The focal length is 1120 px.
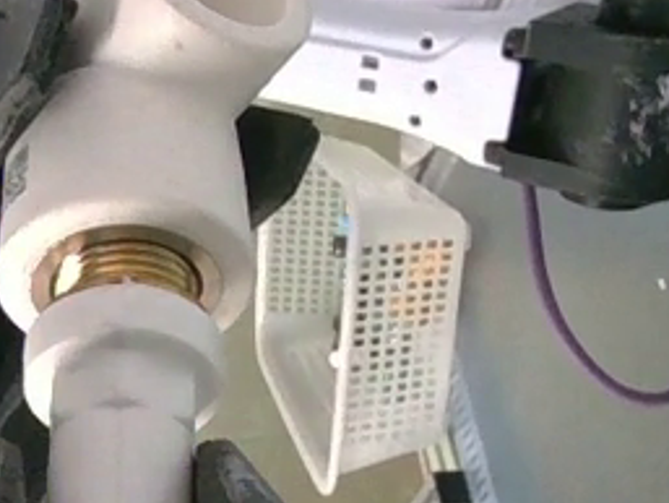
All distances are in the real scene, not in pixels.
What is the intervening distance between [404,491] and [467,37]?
0.659 meters

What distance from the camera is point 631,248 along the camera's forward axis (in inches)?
27.45

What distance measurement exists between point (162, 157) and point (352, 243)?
706 mm

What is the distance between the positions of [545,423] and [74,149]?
0.678 m

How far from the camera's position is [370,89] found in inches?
20.49

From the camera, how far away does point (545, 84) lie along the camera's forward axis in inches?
19.09

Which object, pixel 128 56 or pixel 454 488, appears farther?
pixel 454 488

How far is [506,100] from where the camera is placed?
494mm

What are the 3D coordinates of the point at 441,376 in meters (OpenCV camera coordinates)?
(0.082, 0.102, 0.933)

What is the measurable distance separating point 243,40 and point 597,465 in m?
0.617

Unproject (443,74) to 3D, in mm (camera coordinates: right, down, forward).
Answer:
(44, -75, 502)

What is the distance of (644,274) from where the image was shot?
0.685 metres

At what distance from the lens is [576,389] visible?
75.5cm

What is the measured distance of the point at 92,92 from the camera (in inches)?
6.26

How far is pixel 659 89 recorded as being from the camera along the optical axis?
468mm

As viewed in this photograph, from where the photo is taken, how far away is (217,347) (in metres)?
0.145

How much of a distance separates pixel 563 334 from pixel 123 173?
0.639 meters

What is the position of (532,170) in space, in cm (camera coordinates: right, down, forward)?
(8.0, -3.3, 49.7)
